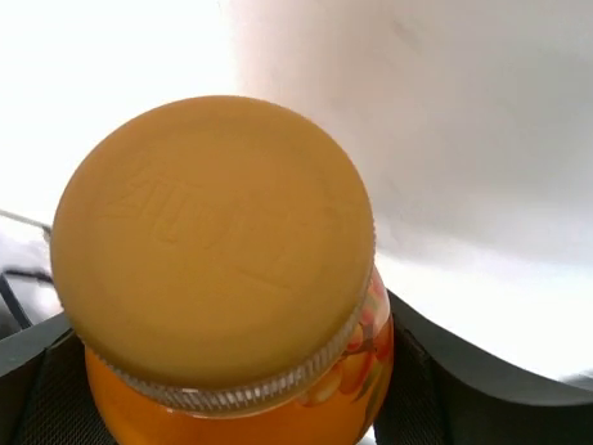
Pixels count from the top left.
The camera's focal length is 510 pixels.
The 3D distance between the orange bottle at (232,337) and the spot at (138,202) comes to 1.0 inches.
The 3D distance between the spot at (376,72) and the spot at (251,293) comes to 3.5 inches.
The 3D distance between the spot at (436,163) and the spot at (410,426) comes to 3.7 inches.
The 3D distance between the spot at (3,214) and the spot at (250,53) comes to 10.9 inches.
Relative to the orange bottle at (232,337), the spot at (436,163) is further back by 3.8 inches.
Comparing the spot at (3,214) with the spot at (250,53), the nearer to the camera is the spot at (250,53).
